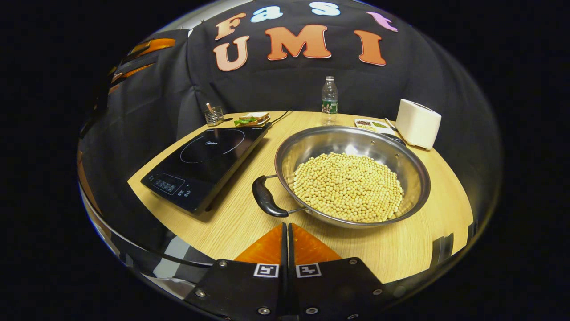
sensor-to-point at x=352, y=140 distance	30.1 centimeters
more remote of the point at x=239, y=133 and the point at x=352, y=232	the point at x=239, y=133
the point at x=384, y=246 depth estimate	13.7 centimeters
the point at x=239, y=211 camera range	22.2 centimeters
the point at x=287, y=122 camera distance	57.0 centimeters
depth to the point at x=393, y=120	61.8 centimeters
distance the point at x=239, y=133 to the point at x=352, y=140	29.6 centimeters
